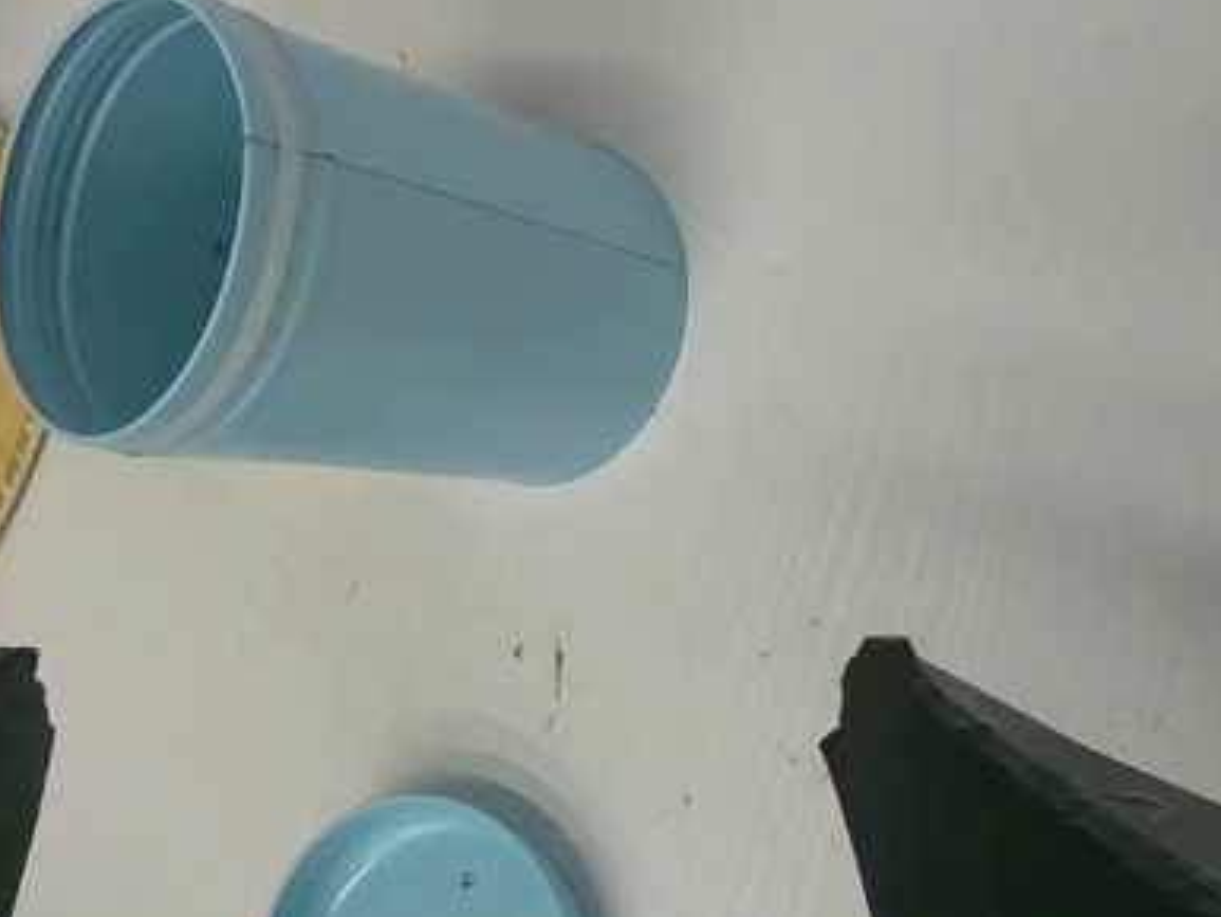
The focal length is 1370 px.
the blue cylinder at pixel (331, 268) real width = 9 centimeters
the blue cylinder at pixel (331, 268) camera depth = 29 centimeters
